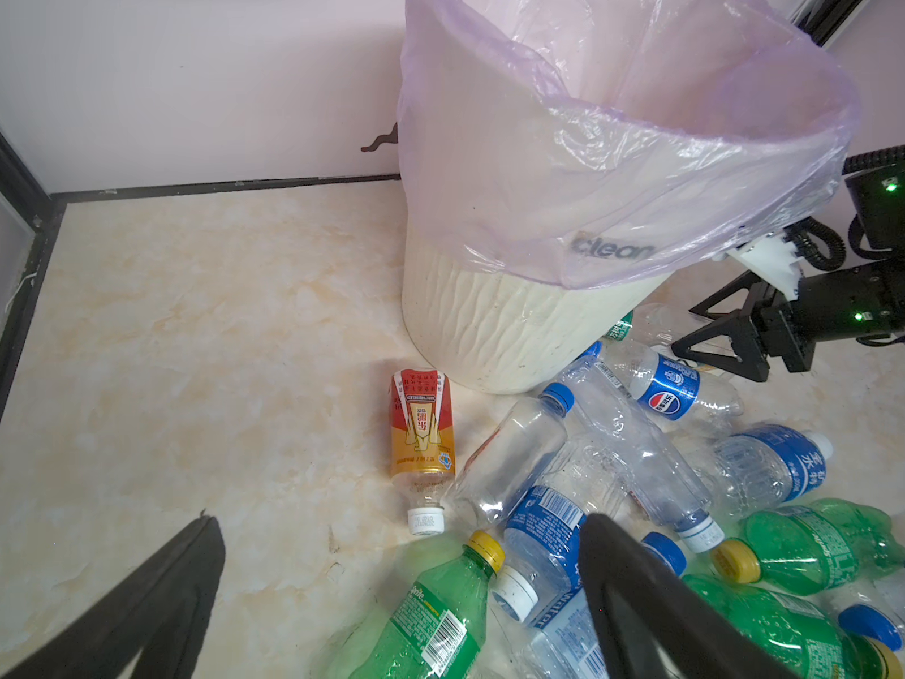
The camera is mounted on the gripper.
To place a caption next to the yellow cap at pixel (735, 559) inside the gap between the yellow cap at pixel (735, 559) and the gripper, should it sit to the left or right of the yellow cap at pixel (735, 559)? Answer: left
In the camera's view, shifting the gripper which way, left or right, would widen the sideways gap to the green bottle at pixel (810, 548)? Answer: left
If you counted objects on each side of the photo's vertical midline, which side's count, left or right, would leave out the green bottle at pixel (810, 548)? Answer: left
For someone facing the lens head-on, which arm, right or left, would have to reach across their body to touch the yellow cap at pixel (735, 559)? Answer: right
